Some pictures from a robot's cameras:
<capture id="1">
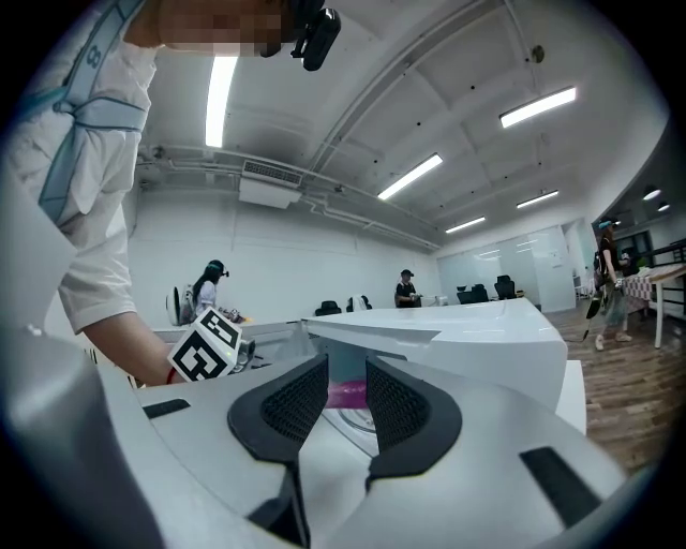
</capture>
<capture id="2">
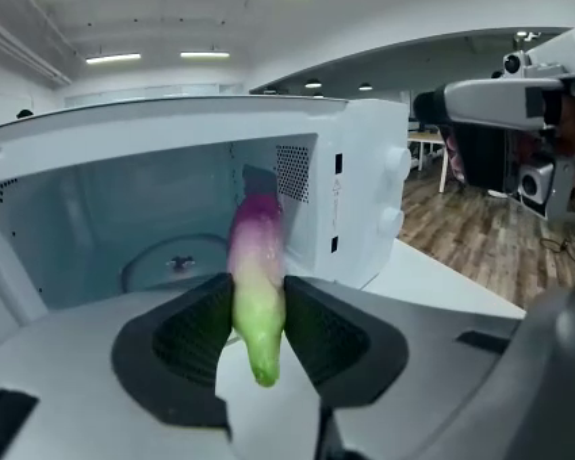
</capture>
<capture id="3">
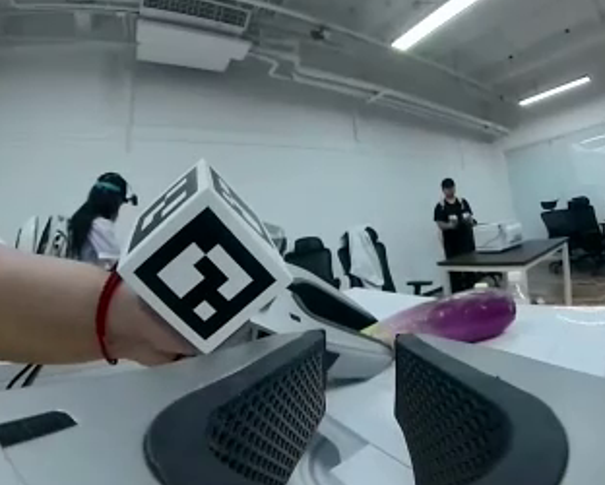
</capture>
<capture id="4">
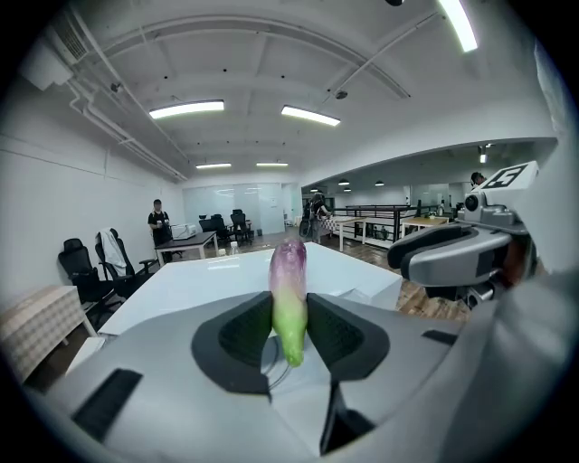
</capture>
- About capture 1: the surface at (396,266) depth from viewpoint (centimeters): 440
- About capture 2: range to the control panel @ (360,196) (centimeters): 24
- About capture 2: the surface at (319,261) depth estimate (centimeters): 27
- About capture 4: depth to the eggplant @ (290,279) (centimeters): 12
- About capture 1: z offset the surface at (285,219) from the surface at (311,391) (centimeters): 286
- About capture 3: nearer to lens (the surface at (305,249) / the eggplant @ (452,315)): eggplant @ (452,315)
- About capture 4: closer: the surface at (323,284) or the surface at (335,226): surface at (323,284)
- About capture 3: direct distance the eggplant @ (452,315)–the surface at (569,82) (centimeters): 525
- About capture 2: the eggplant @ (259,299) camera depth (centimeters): 11
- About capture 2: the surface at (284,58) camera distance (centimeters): 368
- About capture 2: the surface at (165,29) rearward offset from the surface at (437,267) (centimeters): 243
